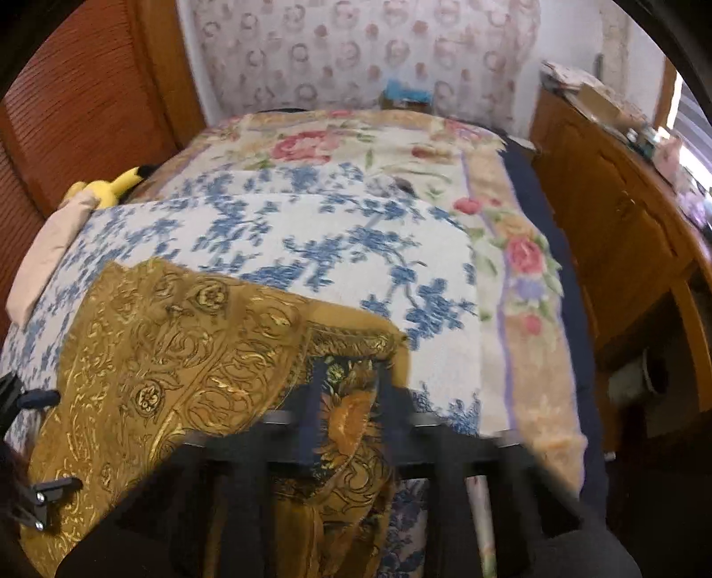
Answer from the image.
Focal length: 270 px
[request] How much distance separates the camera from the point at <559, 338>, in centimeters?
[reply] Close to 42 centimeters.
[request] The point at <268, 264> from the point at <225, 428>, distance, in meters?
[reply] Estimated: 0.13 meters.
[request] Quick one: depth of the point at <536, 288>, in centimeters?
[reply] The camera is 49 centimeters from the point at <536, 288>.
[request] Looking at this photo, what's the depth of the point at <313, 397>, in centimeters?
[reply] 9 centimeters, roughly.
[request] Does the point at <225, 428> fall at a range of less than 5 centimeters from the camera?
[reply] no
